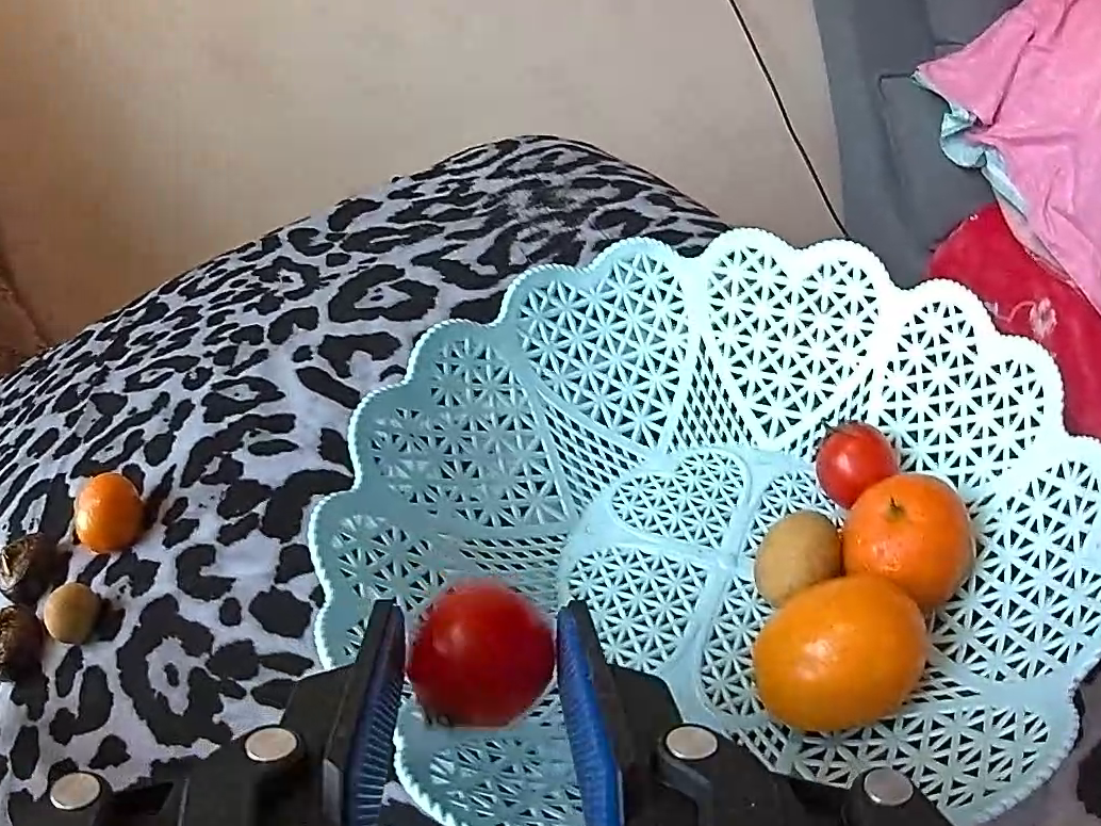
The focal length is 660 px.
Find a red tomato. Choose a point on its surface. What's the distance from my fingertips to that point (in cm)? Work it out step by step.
Where the fingertips would meet: at (478, 639), depth: about 12.9 cm
Red tomato: at (483, 646), depth: about 11.1 cm
Forward = object depth - fingertip depth = 11.1 - 12.9 = -1.8 cm
Right of the fingertips: about 0.1 cm
Down from the fingertips: about -0.4 cm
Distance = sqrt(forward^2 + right^2 + down^2) = sqrt((-1.8)^2 + 0.1^2 + (-0.4)^2) = 1.8 cm
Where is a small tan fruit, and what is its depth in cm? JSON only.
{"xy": [803, 546], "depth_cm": 15.6}
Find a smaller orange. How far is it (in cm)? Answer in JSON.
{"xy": [111, 506], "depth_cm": 28.3}
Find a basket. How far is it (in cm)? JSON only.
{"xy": [608, 444], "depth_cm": 23.1}
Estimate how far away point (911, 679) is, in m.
0.119
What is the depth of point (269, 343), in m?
0.384
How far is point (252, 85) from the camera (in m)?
0.964
